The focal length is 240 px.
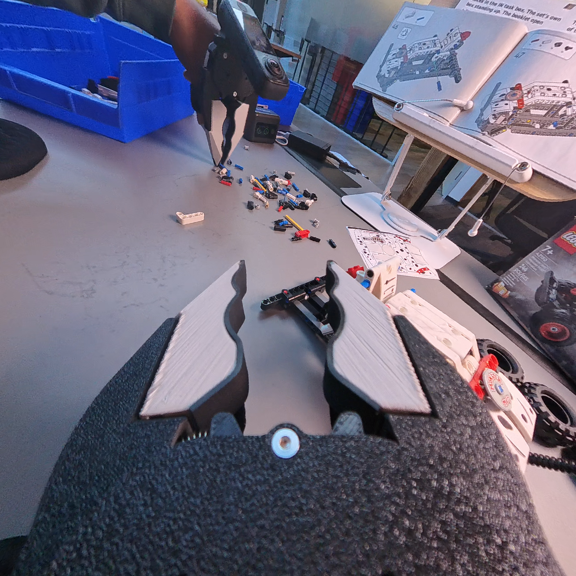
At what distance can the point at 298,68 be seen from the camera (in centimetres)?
483.6

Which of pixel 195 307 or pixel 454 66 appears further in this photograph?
pixel 454 66

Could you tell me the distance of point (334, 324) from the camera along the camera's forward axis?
0.107 metres

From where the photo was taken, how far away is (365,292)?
106mm

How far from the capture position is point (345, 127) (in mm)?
4529

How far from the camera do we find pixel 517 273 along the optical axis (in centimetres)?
36.8

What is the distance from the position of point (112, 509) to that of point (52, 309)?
0.202m

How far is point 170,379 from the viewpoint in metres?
0.069

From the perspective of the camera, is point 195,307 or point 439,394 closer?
point 439,394

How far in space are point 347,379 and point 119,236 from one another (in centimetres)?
27.3

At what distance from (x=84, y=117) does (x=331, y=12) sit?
5718mm

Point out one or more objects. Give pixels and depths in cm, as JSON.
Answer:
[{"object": "white truck model", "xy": [436, 336], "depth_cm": 15.7}]

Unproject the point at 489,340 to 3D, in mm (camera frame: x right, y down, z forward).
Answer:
(226, 60, 272)

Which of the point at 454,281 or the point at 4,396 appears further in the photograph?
the point at 454,281

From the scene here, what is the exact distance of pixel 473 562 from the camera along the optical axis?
0.038 m

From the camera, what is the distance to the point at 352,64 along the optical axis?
4.079 m

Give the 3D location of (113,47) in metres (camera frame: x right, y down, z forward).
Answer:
(-0.362, -0.498, 0.501)

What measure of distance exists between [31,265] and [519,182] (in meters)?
0.538
